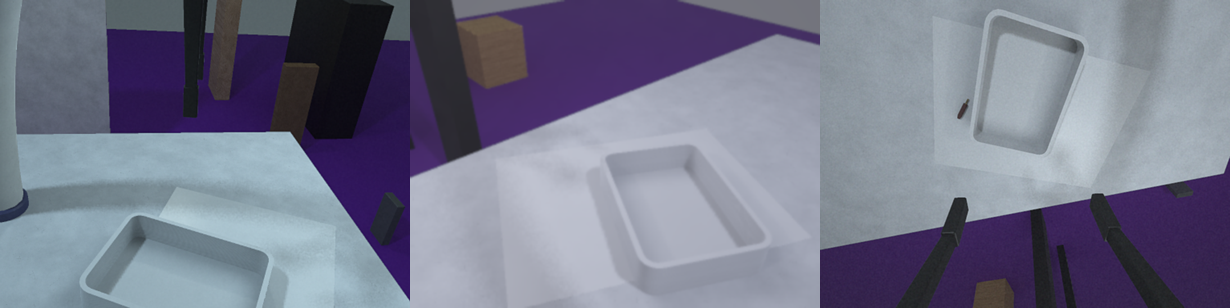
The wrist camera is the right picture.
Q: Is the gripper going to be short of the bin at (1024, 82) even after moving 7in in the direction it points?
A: Yes
